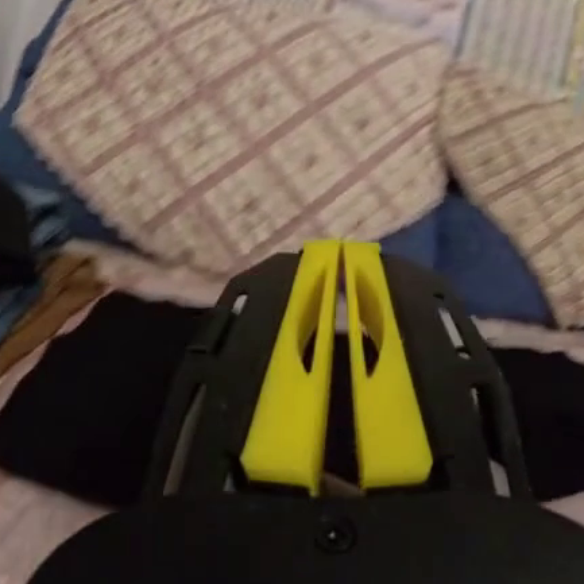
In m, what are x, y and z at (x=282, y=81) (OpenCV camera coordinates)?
(-0.038, -0.579, 0.950)

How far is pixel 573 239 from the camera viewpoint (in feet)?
3.52

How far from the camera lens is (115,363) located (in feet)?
1.99

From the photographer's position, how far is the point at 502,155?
1.06m

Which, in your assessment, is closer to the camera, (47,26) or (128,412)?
(128,412)

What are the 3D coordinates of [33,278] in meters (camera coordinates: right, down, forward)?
(-0.417, -0.009, 0.537)

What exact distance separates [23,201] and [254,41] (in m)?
0.77

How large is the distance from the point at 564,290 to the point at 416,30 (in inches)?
47.57

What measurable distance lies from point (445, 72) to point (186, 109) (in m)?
0.87

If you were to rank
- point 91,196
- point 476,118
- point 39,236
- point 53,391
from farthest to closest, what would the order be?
1. point 476,118
2. point 91,196
3. point 39,236
4. point 53,391

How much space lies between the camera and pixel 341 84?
96.9 cm

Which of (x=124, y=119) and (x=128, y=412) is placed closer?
(x=128, y=412)

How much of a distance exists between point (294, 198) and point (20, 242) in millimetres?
645

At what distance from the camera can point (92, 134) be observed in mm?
901

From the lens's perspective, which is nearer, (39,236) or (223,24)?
(39,236)

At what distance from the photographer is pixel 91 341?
2.077ft

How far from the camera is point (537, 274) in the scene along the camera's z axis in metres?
1.07

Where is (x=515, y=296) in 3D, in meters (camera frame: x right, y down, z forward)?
(0.727, 0.029, 1.103)

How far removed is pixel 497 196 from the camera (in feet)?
3.50

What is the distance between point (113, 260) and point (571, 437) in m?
1.17

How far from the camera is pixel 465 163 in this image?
1.07m

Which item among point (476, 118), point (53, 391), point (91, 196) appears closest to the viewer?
point (53, 391)

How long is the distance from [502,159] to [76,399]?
1288mm
